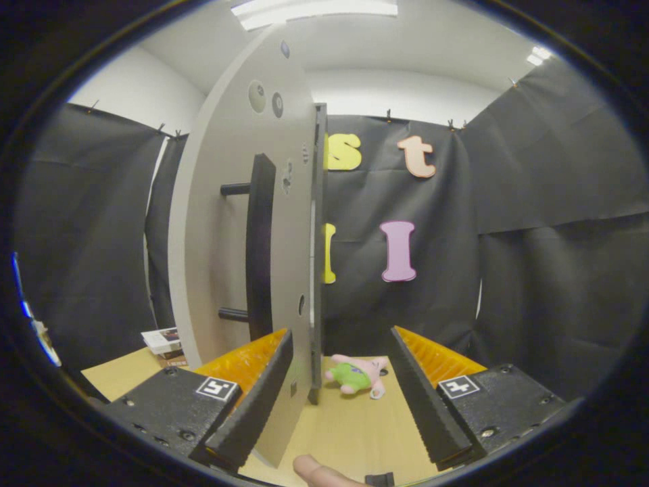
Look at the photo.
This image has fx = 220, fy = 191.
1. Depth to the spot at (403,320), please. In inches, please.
About 36.0 inches.
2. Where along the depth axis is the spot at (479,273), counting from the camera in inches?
About 34.0 inches.
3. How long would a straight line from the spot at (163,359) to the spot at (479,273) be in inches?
About 55.3 inches.
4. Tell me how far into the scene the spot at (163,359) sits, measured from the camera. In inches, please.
About 20.7 inches.
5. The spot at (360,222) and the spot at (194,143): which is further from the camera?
The spot at (360,222).
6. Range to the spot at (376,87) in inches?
About 54.9 inches.
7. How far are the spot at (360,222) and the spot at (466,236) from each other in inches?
About 20.4 inches.
